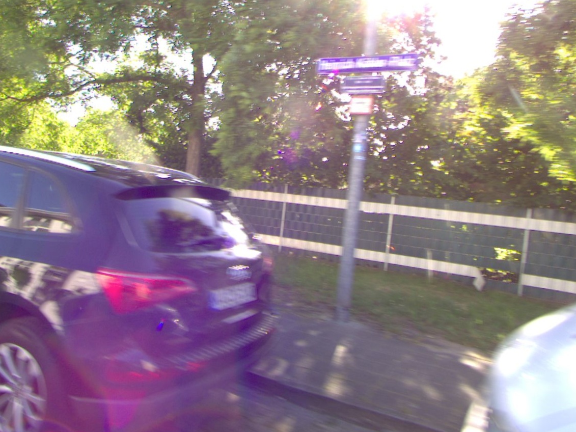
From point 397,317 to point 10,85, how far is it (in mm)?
8433

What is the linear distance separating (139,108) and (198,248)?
325 inches

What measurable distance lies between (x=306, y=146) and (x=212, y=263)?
3.96 metres

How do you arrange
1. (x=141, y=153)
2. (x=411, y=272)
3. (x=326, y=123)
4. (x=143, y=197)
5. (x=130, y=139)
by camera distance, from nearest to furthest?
(x=143, y=197) < (x=326, y=123) < (x=411, y=272) < (x=130, y=139) < (x=141, y=153)

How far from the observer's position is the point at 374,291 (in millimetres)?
7672

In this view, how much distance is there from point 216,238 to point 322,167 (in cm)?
867

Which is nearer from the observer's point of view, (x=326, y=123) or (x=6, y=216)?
(x=6, y=216)

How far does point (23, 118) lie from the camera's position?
1240 centimetres

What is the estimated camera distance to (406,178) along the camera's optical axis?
11385 millimetres

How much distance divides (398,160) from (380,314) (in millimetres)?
5904

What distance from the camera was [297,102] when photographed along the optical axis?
7.14m

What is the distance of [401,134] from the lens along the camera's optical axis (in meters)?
11.5

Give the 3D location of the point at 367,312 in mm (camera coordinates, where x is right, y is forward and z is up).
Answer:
(988, 6401, -1156)

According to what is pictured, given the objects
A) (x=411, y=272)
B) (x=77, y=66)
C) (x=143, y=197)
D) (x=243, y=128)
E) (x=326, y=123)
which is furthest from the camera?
(x=77, y=66)

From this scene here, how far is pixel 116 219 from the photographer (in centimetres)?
253

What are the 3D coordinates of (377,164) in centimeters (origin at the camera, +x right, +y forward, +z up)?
(187, 1074, 104)

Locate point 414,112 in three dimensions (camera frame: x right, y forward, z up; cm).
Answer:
(298, 1216, 236)

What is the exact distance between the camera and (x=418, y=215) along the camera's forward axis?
10643 millimetres

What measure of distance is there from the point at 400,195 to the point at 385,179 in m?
0.46

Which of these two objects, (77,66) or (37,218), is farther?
(77,66)

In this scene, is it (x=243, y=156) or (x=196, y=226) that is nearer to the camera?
(x=196, y=226)

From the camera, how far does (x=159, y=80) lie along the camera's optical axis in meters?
10.7

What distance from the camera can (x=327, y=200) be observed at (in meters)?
11.5
